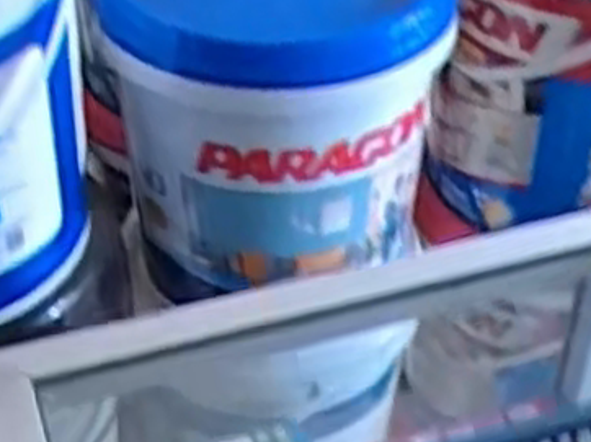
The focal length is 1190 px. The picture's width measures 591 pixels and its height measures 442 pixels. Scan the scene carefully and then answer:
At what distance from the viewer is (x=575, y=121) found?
109.5 cm

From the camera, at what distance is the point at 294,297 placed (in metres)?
0.637

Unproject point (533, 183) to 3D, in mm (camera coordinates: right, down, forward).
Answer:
(235, -37, 1171)

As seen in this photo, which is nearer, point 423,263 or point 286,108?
point 423,263

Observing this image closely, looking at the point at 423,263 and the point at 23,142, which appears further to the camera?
the point at 23,142

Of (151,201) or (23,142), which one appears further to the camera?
(151,201)

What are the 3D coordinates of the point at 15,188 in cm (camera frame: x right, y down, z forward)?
(-19.5, -2.3, 83.2)

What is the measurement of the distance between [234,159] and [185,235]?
0.462 ft

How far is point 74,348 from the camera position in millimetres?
614

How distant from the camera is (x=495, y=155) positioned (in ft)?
3.718

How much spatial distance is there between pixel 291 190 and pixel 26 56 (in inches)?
10.71

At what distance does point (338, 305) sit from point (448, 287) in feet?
0.219

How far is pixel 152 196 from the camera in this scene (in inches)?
41.09

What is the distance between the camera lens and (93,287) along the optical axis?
38.11 inches

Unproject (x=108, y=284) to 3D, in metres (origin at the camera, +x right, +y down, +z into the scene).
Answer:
(-0.154, 0.053, 0.981)

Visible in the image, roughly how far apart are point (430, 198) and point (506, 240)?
60.8 centimetres

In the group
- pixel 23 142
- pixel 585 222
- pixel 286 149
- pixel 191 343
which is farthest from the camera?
pixel 286 149

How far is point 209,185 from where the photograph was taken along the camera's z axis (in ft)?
3.225

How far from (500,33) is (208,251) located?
324 mm

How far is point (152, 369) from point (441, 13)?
418mm

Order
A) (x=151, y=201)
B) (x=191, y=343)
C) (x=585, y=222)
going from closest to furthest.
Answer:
(x=191, y=343) → (x=585, y=222) → (x=151, y=201)

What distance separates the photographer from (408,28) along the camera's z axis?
0.888 metres

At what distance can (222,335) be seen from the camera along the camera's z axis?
625mm
